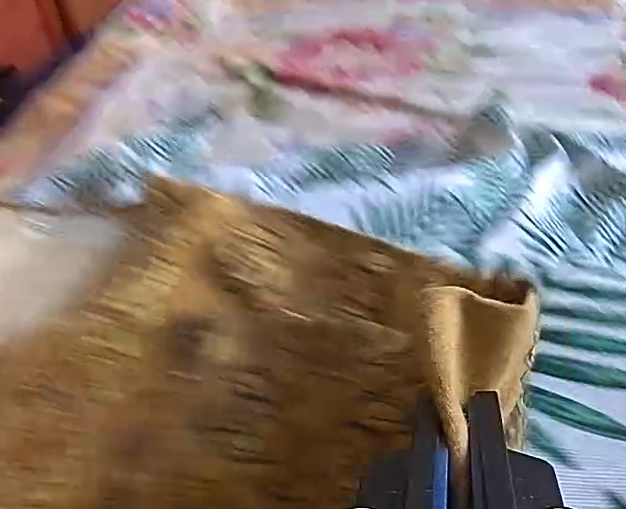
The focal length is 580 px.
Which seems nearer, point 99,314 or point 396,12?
point 99,314

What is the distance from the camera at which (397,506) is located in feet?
0.262

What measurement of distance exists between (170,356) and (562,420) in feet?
0.331

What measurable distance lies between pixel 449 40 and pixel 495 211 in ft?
1.711

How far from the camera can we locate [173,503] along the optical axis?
12.6 centimetres

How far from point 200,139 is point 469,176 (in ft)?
1.360

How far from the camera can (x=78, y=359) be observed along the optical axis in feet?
0.523

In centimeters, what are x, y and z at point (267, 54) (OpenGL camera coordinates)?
(-8.8, 33.3, -94.7)

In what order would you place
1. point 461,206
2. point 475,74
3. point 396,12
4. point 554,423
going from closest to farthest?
point 554,423 < point 461,206 < point 475,74 < point 396,12

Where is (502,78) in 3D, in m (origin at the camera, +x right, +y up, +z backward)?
(0.256, 0.249, -0.758)

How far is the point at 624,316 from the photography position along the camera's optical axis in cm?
12.8

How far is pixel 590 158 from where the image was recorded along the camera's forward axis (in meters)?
0.563

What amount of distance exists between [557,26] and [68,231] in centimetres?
88.9

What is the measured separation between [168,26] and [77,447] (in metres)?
1.140

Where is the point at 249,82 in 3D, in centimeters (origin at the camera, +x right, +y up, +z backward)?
(-10.6, 26.1, -87.3)

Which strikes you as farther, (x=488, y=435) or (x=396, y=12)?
(x=396, y=12)

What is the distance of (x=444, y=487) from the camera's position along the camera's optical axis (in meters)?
0.085

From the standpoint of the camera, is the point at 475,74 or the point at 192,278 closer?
the point at 192,278

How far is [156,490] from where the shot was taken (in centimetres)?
12.9

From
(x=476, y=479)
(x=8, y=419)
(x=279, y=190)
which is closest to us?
(x=476, y=479)

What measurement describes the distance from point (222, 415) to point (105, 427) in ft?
0.113

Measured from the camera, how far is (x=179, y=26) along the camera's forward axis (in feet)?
3.696

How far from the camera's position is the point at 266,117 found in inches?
30.55
